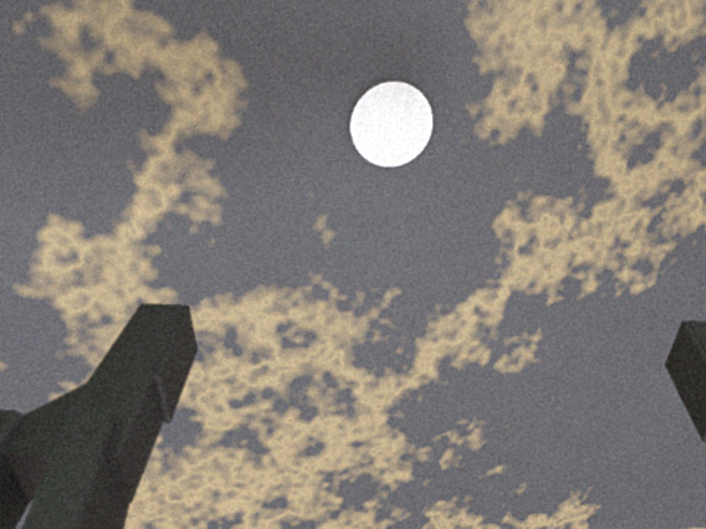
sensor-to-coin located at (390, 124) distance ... 18.3 cm
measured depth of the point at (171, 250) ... 18.6 cm
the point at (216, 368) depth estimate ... 20.6 cm
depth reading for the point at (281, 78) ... 17.3 cm
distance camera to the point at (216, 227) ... 18.6 cm
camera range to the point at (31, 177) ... 16.9 cm
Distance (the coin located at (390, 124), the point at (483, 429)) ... 12.8 cm
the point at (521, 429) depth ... 24.9 cm
